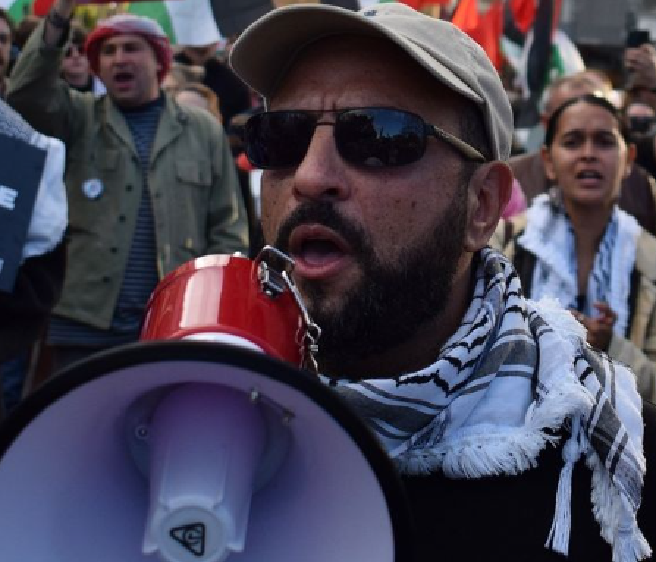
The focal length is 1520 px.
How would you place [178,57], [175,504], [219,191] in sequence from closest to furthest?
[175,504] < [219,191] < [178,57]

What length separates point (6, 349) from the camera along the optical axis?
4.23 meters

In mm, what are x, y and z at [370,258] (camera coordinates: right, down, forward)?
(53, -28, 1909)

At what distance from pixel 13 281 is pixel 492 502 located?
96.5 inches

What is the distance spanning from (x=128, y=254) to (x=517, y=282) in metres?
3.99

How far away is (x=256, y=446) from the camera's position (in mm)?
1490

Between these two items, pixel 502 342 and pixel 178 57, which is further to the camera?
pixel 178 57

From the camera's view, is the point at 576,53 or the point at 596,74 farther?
the point at 576,53

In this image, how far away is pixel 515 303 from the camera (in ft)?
6.83

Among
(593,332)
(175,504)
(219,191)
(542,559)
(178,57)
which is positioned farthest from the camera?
(178,57)

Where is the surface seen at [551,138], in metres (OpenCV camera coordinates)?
(0.76, -0.48, 5.13)

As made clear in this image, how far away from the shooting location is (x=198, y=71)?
10.1 m

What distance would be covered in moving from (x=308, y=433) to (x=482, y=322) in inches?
22.2

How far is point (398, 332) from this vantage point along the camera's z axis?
1944 mm

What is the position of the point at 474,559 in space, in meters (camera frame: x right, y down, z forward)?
(0.18, 0.34, 1.82)

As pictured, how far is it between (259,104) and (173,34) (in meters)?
2.98

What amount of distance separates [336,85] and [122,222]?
4133 millimetres

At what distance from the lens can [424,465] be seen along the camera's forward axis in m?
1.86

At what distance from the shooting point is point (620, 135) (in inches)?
197

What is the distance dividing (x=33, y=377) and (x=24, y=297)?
2.42 m

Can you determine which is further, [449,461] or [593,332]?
[593,332]

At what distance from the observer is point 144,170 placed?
6119mm

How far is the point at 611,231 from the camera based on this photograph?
192 inches
